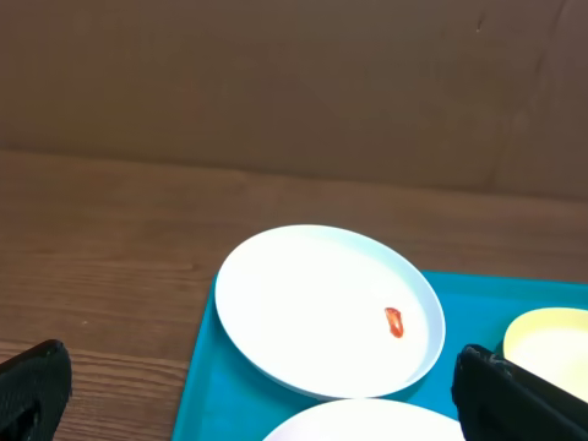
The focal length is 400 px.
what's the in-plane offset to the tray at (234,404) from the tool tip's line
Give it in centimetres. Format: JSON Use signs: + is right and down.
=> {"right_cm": -1.8, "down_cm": 15.5}
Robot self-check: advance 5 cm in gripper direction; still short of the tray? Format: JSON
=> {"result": true}
